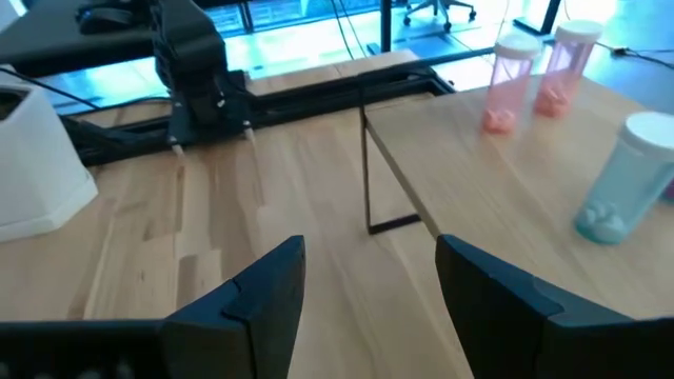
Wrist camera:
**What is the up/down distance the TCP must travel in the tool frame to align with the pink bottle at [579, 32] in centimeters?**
7.4 up

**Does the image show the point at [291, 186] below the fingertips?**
no

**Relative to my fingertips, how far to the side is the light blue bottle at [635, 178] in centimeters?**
11.3 right

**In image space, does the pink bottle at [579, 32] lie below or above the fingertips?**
above

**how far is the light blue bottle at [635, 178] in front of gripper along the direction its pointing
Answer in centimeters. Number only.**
4.0

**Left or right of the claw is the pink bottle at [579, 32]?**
right

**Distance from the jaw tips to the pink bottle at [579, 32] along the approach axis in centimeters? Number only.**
13.8

